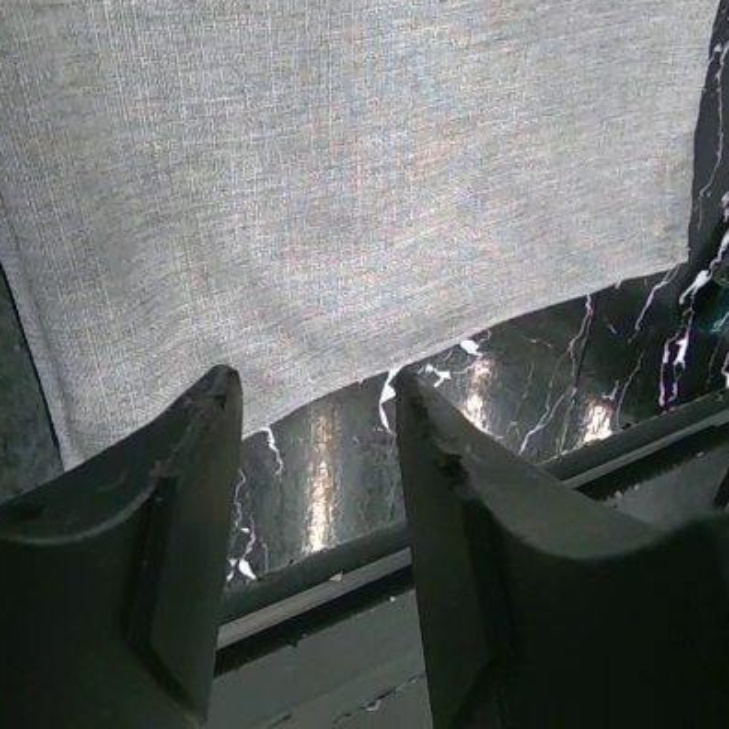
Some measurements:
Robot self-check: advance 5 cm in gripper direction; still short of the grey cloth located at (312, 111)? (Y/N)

Y

